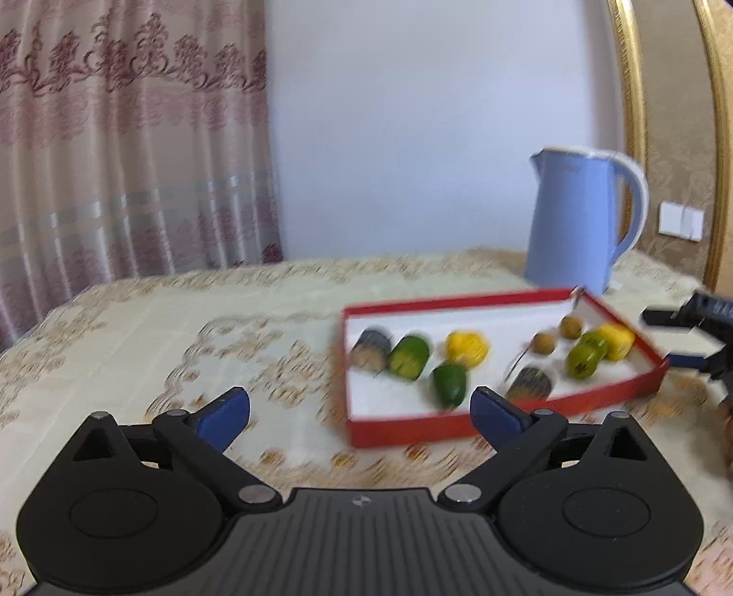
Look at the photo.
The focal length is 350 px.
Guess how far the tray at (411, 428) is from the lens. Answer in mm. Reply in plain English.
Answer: I'd say 234 mm.
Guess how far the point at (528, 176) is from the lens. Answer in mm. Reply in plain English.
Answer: I'd say 984 mm.
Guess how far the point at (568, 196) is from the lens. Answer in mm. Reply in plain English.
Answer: I'd say 452 mm.
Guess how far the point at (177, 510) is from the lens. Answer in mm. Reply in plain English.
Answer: I'd say 49 mm.
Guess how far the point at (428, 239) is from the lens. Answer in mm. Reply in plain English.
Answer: I'd say 1199 mm.
